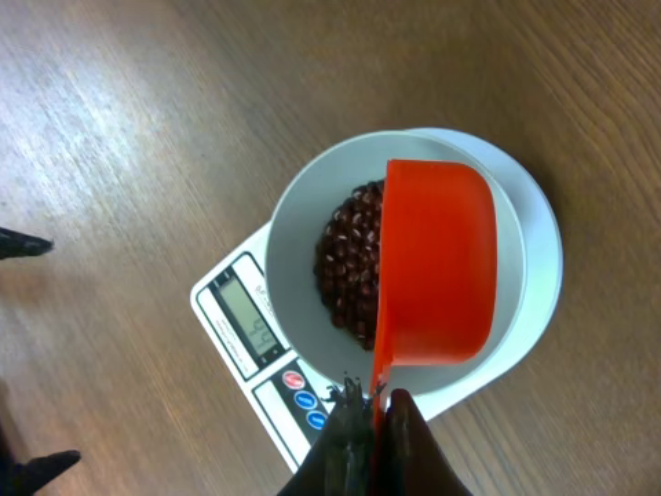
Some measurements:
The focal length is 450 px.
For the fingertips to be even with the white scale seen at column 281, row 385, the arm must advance 0.150 metres.
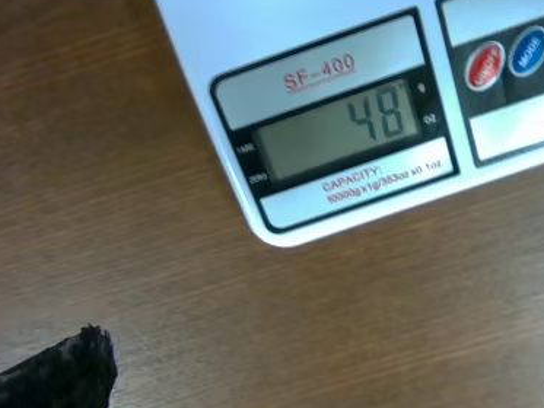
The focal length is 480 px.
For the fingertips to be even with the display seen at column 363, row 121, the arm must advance 0.078 metres.
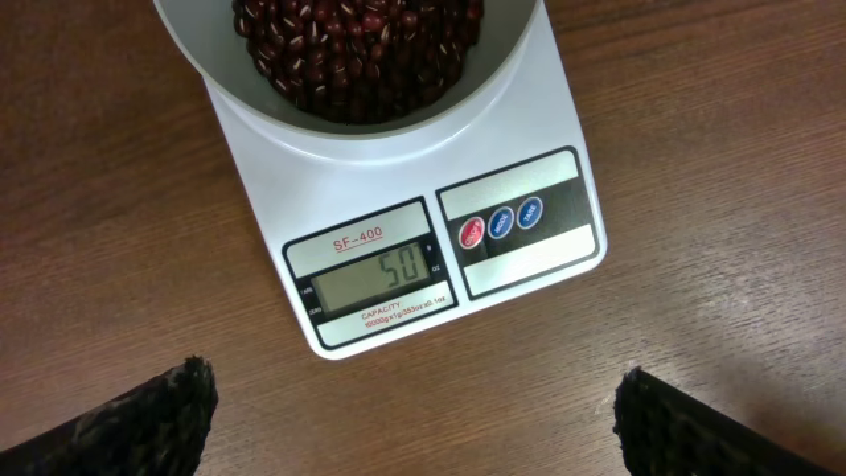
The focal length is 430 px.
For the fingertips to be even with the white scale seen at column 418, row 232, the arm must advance 0.109 metres.
